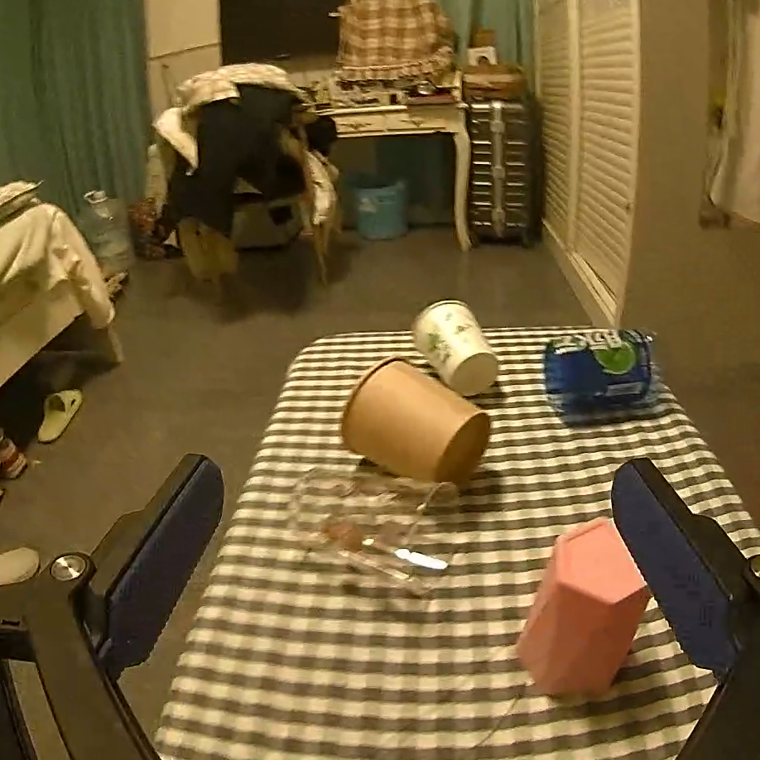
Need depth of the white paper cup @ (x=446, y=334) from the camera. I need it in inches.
Approximately 19.8 in.
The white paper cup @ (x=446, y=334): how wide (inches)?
Probably around 2.3 in.
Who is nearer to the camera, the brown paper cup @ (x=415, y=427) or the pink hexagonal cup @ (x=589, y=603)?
The closer one is the pink hexagonal cup.
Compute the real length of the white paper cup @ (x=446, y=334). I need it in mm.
I'd say 103 mm.
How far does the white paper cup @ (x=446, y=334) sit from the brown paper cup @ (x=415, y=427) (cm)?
Straight line: 16.2 cm.
